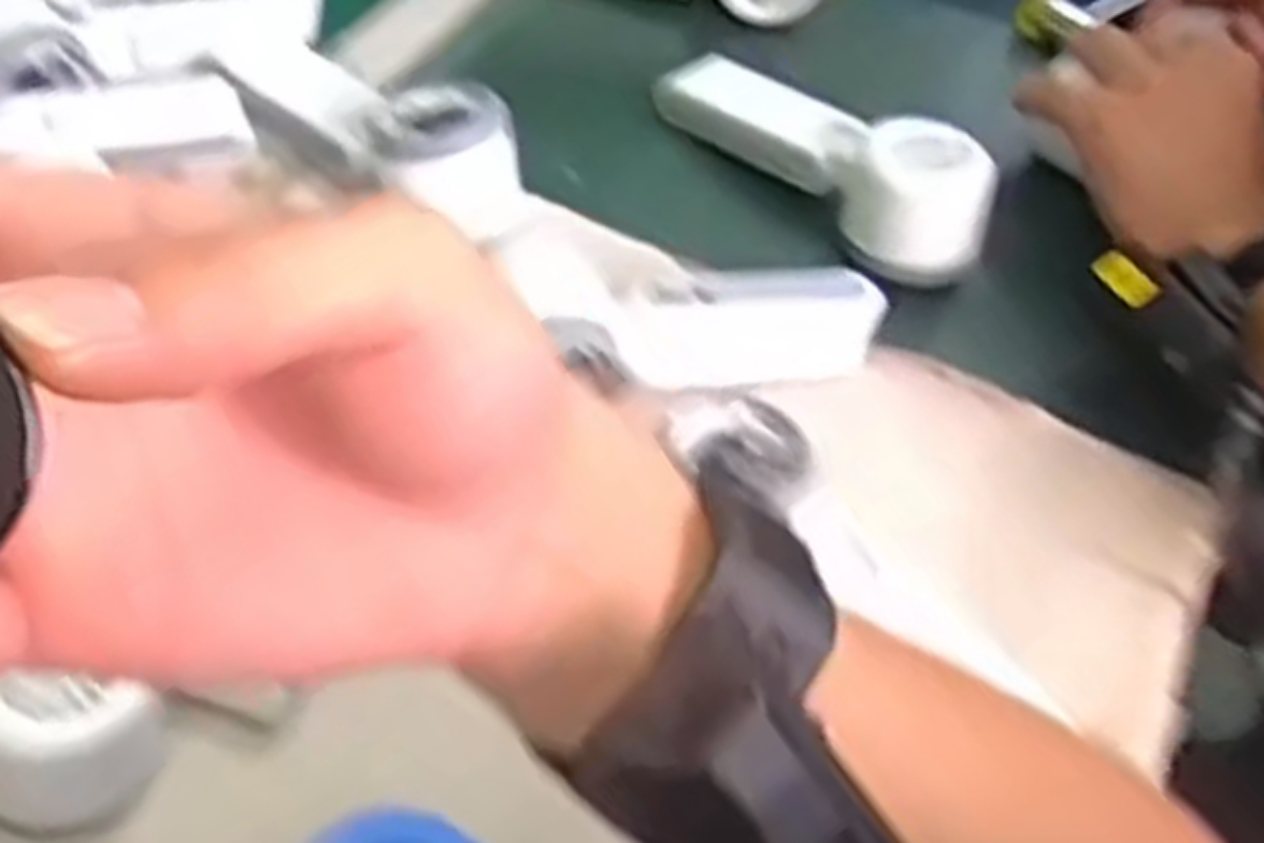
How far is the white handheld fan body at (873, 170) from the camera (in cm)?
70.4
